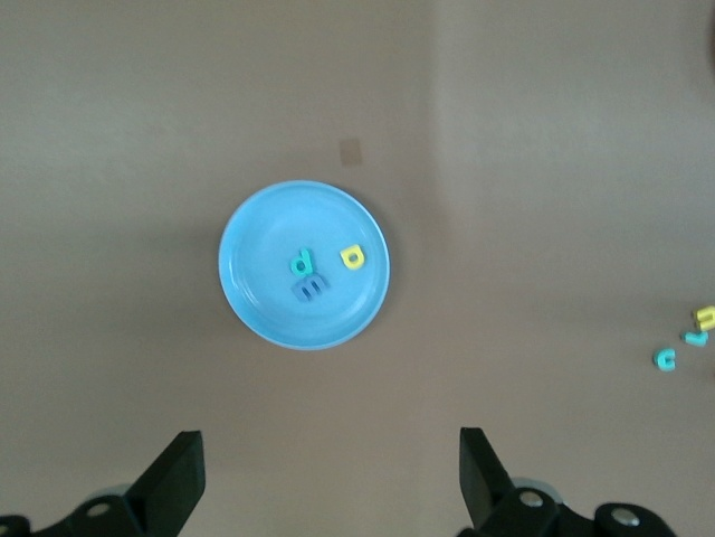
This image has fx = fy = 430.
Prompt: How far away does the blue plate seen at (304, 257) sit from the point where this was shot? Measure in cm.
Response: 51.4 cm

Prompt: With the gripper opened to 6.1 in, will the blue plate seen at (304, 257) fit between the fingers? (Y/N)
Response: N

